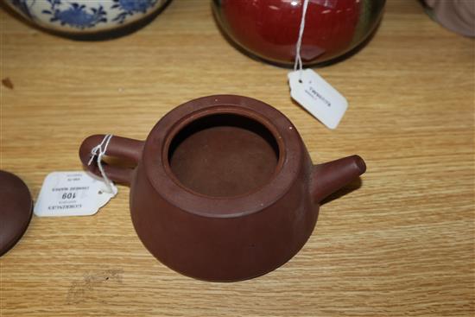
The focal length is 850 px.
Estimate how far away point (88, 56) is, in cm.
61.7
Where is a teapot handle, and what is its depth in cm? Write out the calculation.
Pixel: (113, 151)
Endpoints: (79, 152), (139, 160)
Span in the image = √((139 - 79)² + (160 - 152)²) = 61 px
Real span ≈ 3.5 cm
Distance = focal length · real span / span in the image = 850 · 3.5 / 61 = 48.8 cm
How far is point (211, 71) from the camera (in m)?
0.605
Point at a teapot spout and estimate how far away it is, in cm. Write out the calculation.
Pixel: (335, 175)
Endpoints: (312, 189), (362, 160)
Span in the image = √((362 - 312)² + (189 - 160)²) = 58 px
Real span ≈ 3.3 cm
Distance = focal length · real span / span in the image = 850 · 3.3 / 58 = 48.4 cm
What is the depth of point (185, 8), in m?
0.650
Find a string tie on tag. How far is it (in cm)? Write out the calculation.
Pixel: (99, 155)
Endpoints: (104, 136), (110, 192)
Span in the image = √((110 - 104)² + (192 - 136)²) = 56 px
Real span ≈ 3.2 cm
Distance = focal length · real span / span in the image = 850 · 3.2 / 56 = 48.6 cm
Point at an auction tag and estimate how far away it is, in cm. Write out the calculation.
Pixel: (72, 194)
Endpoints: (36, 200), (117, 188)
Span in the image = √((117 - 36)² + (200 - 188)²) = 82 px
Real span ≈ 5.1 cm
Distance = focal length · real span / span in the image = 850 · 5.1 / 82 = 52.9 cm
